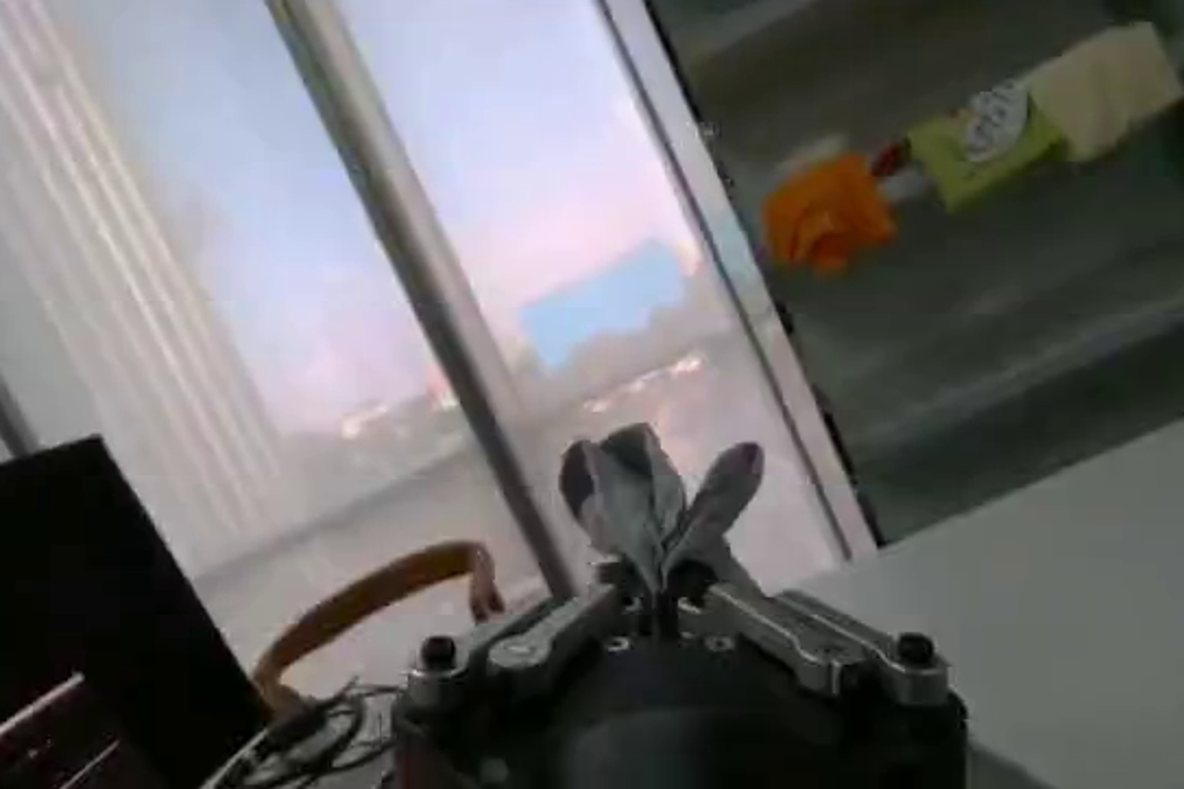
(1) Would the cloth seen at (1110,83) go between two walls 9.1 centimeters apart? (yes/no)
Solution: No
